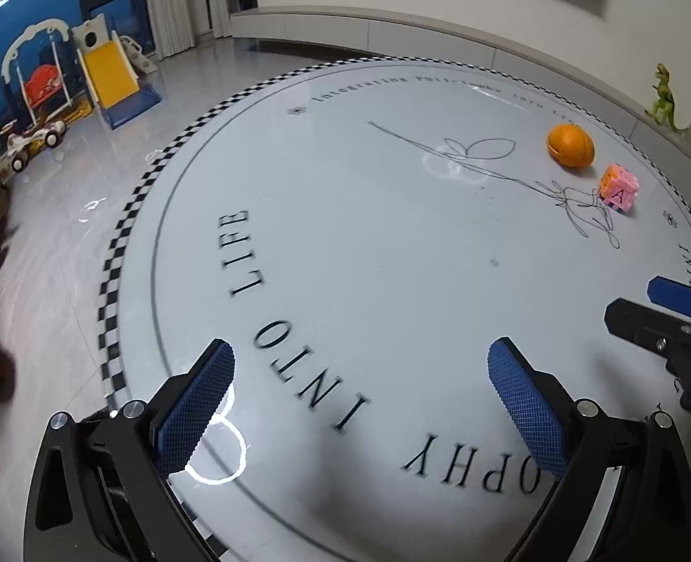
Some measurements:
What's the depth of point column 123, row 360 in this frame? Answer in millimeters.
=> 168 mm
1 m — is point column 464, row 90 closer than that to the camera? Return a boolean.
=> true
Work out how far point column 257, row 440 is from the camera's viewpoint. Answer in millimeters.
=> 147 mm
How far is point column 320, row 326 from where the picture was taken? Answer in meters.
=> 0.185 m
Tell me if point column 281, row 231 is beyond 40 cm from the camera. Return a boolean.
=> false
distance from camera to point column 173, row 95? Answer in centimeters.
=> 147.4 cm
